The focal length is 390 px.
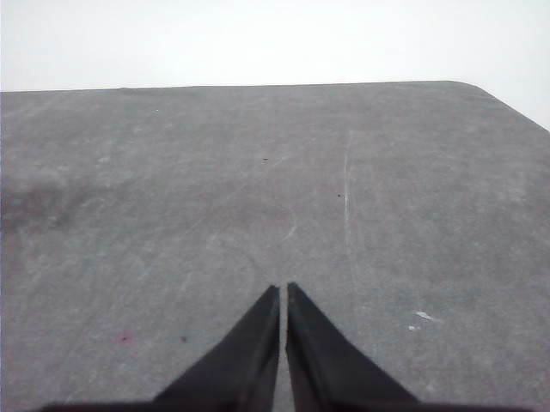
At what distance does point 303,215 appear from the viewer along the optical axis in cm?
36.1

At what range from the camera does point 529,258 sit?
12.21 inches

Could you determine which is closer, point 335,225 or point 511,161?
point 335,225

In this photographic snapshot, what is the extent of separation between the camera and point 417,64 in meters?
0.698

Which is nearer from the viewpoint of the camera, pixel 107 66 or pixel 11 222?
pixel 11 222

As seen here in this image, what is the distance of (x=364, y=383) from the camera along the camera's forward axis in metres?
0.072

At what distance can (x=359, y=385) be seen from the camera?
71mm

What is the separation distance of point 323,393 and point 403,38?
713mm

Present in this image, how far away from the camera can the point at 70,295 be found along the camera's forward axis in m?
0.278

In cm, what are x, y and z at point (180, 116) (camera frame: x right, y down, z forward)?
(-15.2, -13.2, 57.8)

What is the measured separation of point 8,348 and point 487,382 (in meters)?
0.288

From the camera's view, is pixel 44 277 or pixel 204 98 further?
pixel 204 98

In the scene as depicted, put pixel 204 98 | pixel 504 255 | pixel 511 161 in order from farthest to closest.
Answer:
pixel 204 98 → pixel 511 161 → pixel 504 255

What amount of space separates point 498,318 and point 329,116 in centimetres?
38.5

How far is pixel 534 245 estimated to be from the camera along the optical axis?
32.5cm

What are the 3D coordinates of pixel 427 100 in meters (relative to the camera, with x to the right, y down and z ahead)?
(0.234, -0.169, 0.631)

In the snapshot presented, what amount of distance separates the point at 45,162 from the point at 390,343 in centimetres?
42.2

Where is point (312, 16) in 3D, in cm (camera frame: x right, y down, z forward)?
(5.0, -31.4, 65.0)

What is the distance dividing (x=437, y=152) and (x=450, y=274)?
21.9 centimetres

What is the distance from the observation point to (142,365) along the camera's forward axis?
0.232m

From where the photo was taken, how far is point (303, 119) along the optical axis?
56.6cm

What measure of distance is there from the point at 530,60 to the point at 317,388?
2.695ft

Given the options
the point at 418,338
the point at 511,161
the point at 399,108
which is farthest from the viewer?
the point at 399,108
